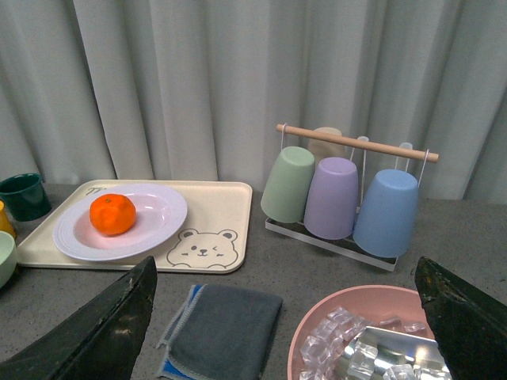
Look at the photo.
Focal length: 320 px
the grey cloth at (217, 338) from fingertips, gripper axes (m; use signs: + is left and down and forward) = [0.052, 0.265, 0.160]
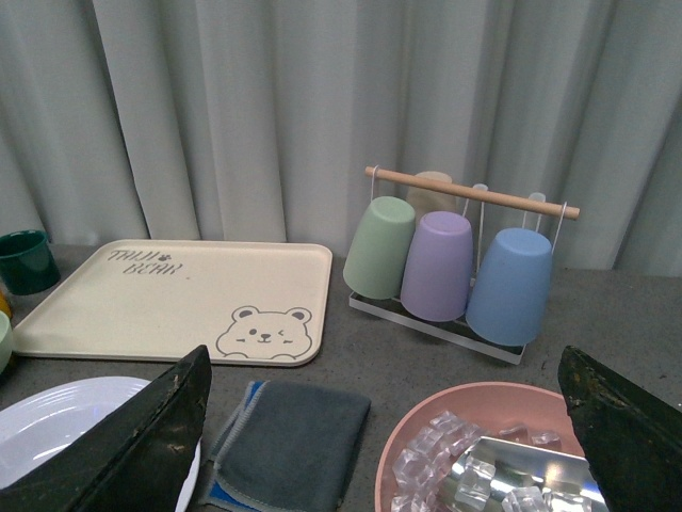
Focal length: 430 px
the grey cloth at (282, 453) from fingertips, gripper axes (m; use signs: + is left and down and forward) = [0.060, 0.263, 0.161]
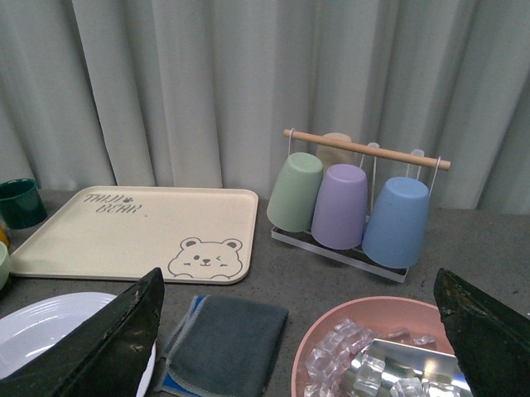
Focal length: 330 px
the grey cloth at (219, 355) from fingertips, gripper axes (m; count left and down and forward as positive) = [0.060, 0.263, 0.157]
